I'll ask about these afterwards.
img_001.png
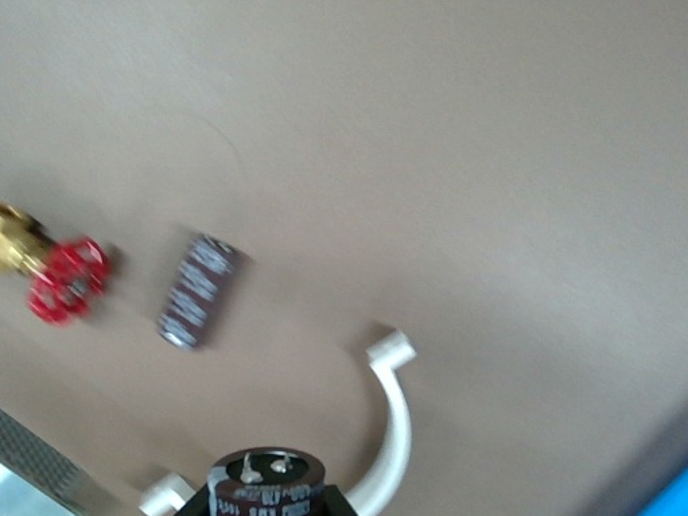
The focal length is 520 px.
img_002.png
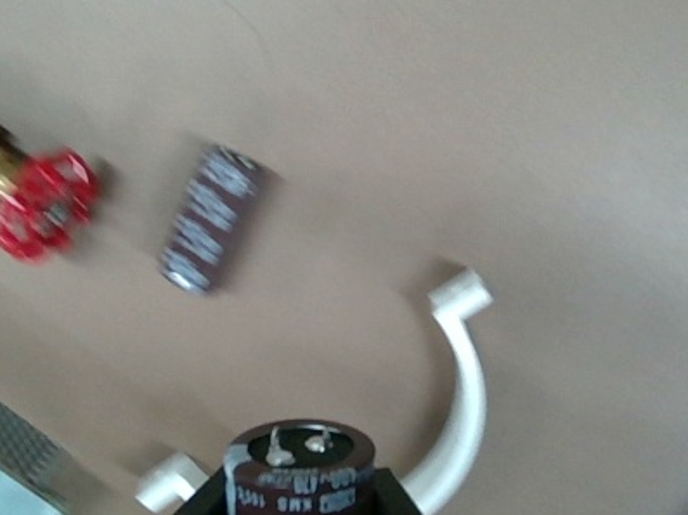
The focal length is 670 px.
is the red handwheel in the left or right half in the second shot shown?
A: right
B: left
B: left
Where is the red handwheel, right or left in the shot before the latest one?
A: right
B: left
B: left
